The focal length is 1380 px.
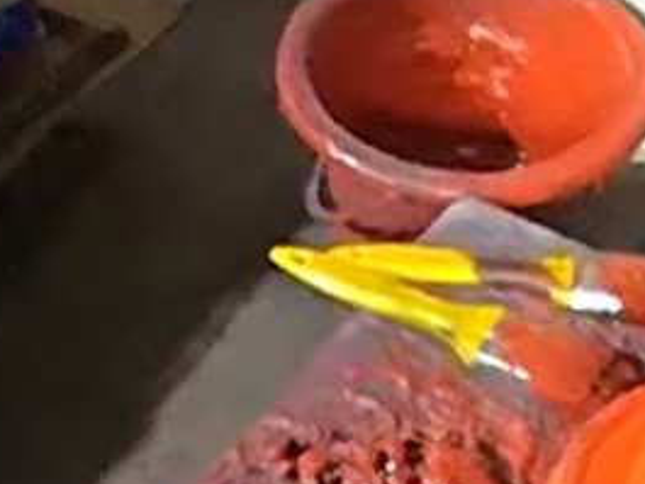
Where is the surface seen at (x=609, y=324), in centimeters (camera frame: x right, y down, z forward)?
(13.0, 3.8, 63.7)

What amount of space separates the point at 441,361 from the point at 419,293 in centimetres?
3.9

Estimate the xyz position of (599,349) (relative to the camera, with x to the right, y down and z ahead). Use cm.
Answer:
(12.4, 4.8, 62.7)

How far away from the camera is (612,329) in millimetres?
635

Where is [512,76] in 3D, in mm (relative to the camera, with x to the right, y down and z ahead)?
(122, -106, 894)

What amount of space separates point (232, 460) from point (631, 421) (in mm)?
199

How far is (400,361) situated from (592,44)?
299mm

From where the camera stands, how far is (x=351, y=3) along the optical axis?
0.846m

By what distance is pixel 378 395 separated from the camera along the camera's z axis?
2.022 ft

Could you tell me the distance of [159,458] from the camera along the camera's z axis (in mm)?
795

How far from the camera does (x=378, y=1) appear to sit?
848mm

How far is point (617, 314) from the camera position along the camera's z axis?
25.07 inches

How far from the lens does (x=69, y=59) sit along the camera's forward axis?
87.8 cm

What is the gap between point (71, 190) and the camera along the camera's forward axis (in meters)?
0.911

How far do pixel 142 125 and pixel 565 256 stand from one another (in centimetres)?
36.9

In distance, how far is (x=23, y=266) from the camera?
2.951ft

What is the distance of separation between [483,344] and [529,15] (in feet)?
1.024
